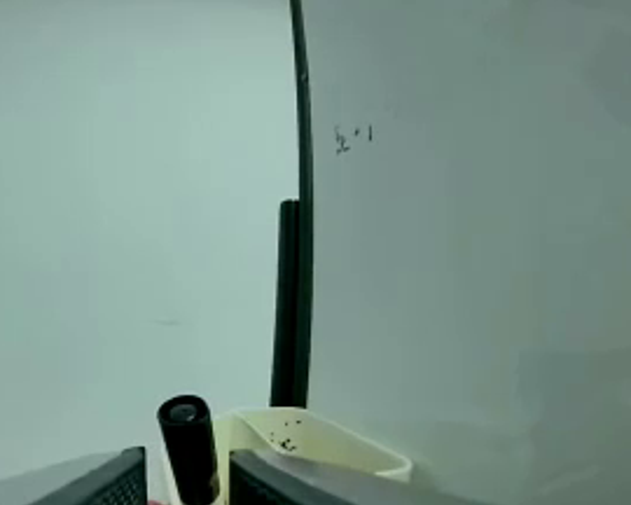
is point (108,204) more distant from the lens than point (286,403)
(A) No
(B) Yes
B

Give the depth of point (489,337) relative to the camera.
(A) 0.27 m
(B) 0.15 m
B

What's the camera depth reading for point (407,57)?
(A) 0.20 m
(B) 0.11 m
A

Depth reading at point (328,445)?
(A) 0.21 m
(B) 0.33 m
A

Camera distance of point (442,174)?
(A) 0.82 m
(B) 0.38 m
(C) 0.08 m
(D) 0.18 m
D

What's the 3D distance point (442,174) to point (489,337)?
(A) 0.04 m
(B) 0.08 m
B

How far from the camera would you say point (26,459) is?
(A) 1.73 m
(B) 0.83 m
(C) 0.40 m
B

